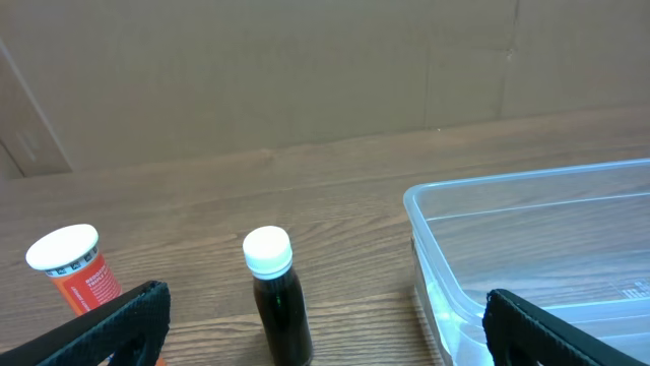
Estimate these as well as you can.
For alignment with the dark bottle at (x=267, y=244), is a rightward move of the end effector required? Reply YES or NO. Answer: NO
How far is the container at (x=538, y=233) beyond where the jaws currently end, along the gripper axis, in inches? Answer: 6.9in in the pointing direction.
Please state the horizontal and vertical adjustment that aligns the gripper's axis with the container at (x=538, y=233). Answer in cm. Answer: The in-plane displacement from the gripper axis to the container at (x=538, y=233) amounts to 19.3cm to the right and 9.9cm down.
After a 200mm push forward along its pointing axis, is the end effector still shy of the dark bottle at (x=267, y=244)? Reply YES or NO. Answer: NO
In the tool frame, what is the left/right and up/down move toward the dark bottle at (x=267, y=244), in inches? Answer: Move the gripper 1.4in to the left and 2.1in down.
